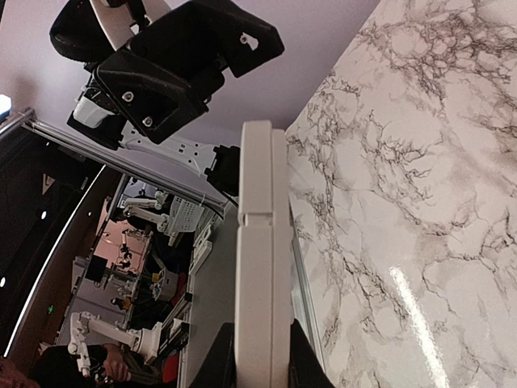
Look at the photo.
Question: Depth reading at the remote near (258,243)?
Answer: Measured from the camera, the remote near (258,243) is 7.7 cm away.

Question: How far from the remote near (258,243) is the surface at (260,265)?
Answer: As the crow flies, the surface at (260,265) to the remote near (258,243) is 0.6 cm.

Question: What distance is the surface at (149,220) from the camera at?
Answer: From the viewpoint of this photo, the surface at (149,220) is 141.5 cm away.

Question: What's the camera depth reading for the surface at (383,273)?
Answer: The camera's distance to the surface at (383,273) comes out to 26.6 cm.

Question: From where the camera stands, is the surface at (229,237) or the surface at (260,265) closer?
Answer: Comparing the surface at (229,237) with the surface at (260,265), the nearer to the camera is the surface at (260,265).

Question: Which is nearer to the camera, would you say: the surface at (185,115) or the surface at (345,215)?
Answer: Comparing the surface at (185,115) and the surface at (345,215), the smaller distance from the camera belongs to the surface at (185,115).

